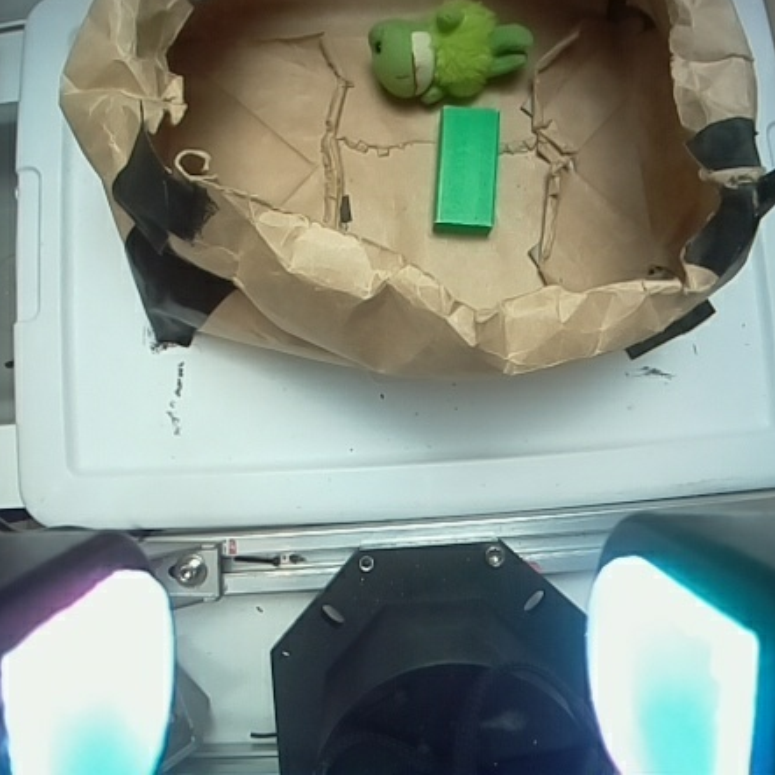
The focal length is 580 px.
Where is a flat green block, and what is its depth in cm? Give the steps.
Pixel: (465, 169)
Endpoints: (463, 234), (471, 108)
Span in the image = √((471 − 463)² + (234 − 108)²) = 126 px
True span ≈ 6.3 cm
Depth = focal length × true span / span in the image = 580 × 6.3 / 126 = 29.0 cm
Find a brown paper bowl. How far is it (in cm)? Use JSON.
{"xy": [353, 295], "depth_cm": 18.6}
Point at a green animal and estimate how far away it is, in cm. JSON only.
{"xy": [444, 53], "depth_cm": 26.9}
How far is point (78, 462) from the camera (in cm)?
27.7
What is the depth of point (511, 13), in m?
0.290
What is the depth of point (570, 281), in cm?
28.3
